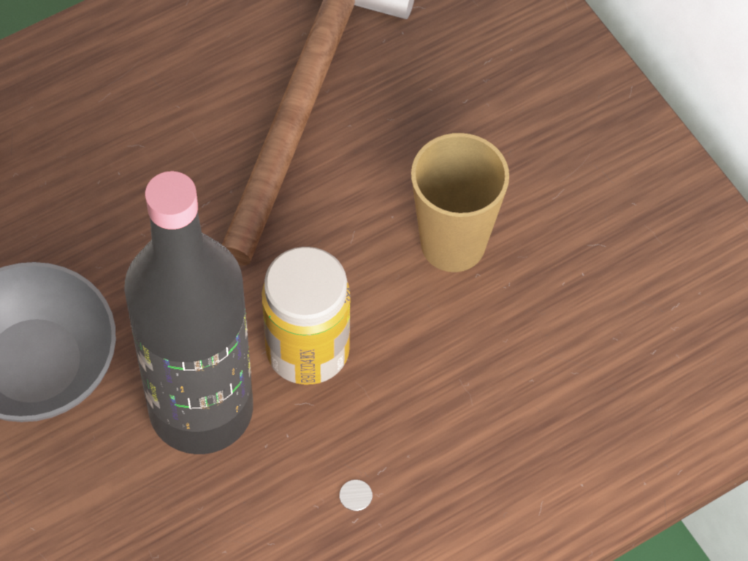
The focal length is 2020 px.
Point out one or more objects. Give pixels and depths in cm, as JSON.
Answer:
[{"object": "jar", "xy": [306, 315], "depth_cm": 137.9}, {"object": "coin", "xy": [356, 495], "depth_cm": 142.9}]

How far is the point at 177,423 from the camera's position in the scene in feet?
4.597

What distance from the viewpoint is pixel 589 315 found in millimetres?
1502

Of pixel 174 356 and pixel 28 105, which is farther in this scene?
pixel 28 105

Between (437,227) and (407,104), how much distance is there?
0.171m

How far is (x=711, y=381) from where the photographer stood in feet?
4.849

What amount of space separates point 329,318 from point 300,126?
220 mm

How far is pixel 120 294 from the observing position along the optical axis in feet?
4.935

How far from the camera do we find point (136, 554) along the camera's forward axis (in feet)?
4.618

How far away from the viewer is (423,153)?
1.450 meters

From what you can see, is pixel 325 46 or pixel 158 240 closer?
pixel 158 240

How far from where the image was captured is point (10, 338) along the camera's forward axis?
1.481 meters

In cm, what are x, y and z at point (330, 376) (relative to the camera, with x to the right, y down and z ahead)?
(-3.2, 7.0, 146.5)

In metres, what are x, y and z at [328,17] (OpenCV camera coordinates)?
(-0.036, -0.208, 1.596)

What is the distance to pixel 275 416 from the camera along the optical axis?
145.9 cm

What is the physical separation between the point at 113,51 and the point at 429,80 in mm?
253

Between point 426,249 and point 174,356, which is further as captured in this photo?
point 426,249

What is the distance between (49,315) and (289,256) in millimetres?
206
